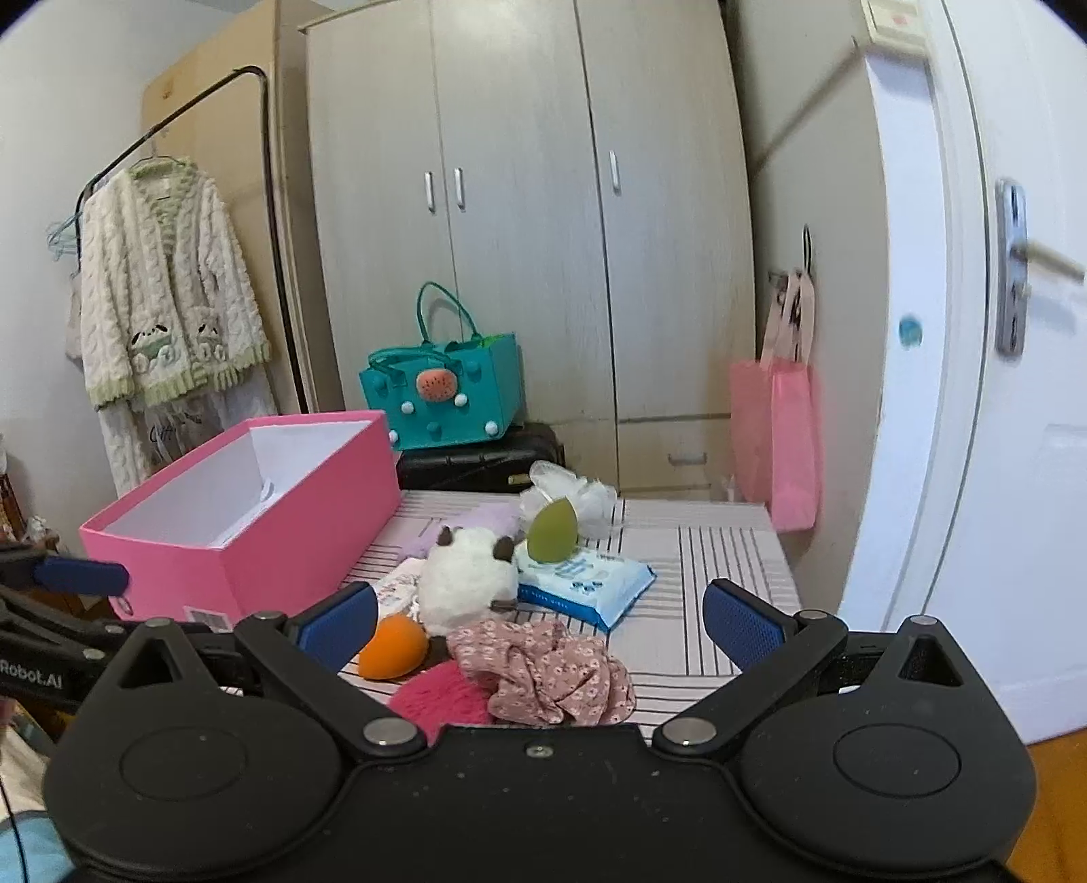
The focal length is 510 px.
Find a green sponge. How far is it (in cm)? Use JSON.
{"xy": [554, 530], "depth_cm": 40.7}
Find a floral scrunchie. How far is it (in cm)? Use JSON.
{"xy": [544, 670], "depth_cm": 25.9}
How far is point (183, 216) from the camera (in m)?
0.963
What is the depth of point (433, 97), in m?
0.934
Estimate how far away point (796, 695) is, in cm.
6.4
